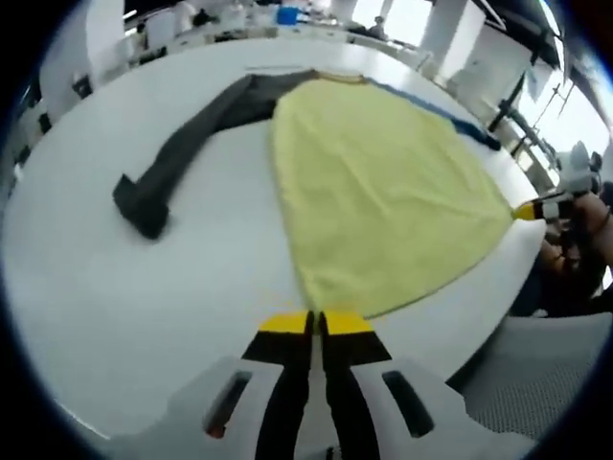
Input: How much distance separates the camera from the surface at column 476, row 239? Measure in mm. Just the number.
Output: 171
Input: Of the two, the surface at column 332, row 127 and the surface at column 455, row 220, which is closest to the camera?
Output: surface at column 455, row 220
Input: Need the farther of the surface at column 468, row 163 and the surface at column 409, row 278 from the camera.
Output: surface at column 468, row 163
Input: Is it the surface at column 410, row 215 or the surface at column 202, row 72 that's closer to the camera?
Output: surface at column 410, row 215
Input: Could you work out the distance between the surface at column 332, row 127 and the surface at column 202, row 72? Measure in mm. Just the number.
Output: 372
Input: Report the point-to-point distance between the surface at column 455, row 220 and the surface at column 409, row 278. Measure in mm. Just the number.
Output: 97
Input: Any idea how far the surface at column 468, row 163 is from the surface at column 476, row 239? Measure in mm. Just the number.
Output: 163
